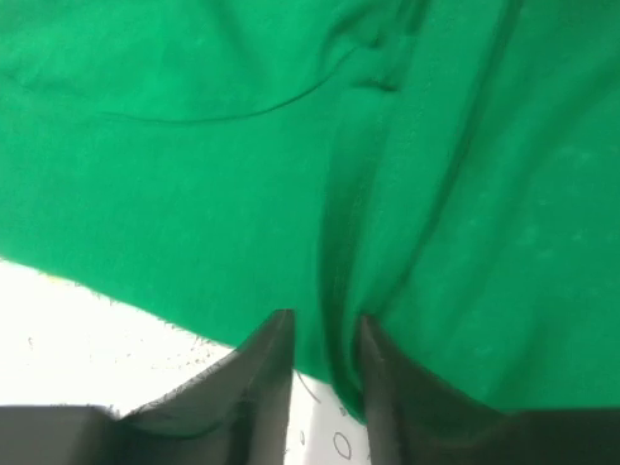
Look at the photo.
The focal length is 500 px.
distance camera to pixel 348,23: 173 millimetres.
pixel 333,315 depth estimate: 160 millimetres.
distance from camera to pixel 191,162: 198 millimetres.
viewer distance to pixel 334,426: 174 millimetres.
pixel 607,124 observed depth: 143 millimetres.
pixel 551,67 z-depth: 148 millimetres.
pixel 333,315 / pixel 334,426 distance: 45 millimetres.
